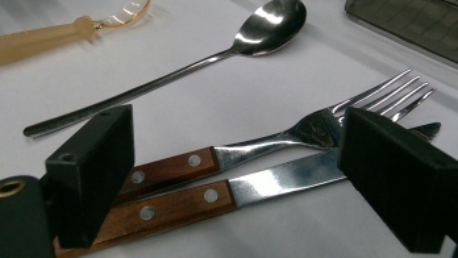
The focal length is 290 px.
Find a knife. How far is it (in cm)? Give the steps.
Pixel: (138, 219)
Edges: (193, 188), (201, 218)
Apparent size = √((201 - 193)² + (218 - 188)²) = 31 px
Real size ≈ 1.3 cm
Depth = focal length × real size / apparent size = 290 × 1.3 / 31 = 12.2 cm
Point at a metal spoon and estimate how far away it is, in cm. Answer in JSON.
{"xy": [274, 24], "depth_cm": 17.6}
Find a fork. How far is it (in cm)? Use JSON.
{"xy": [153, 177], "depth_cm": 12.9}
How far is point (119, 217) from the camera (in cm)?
11.8
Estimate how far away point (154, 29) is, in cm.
21.2
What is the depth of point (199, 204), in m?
0.119
